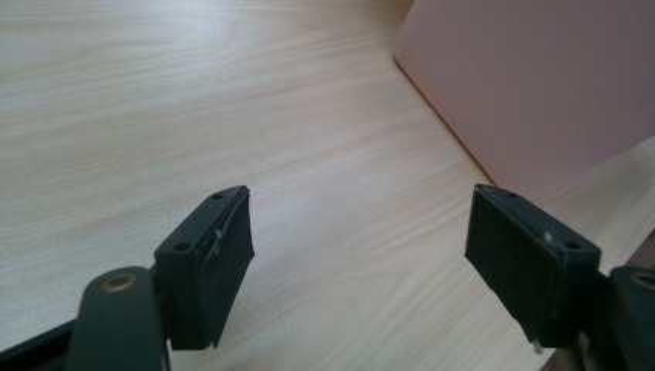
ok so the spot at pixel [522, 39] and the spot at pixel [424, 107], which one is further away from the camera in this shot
spot at pixel [424, 107]
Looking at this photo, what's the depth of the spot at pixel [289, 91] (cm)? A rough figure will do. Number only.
21
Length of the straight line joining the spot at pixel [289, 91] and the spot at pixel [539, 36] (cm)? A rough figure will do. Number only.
14
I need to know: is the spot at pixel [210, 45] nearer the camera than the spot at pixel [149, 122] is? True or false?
False.
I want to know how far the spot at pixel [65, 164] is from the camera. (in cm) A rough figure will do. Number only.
15
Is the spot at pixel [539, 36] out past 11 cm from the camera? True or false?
True.
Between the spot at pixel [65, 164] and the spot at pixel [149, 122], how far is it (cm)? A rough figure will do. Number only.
4
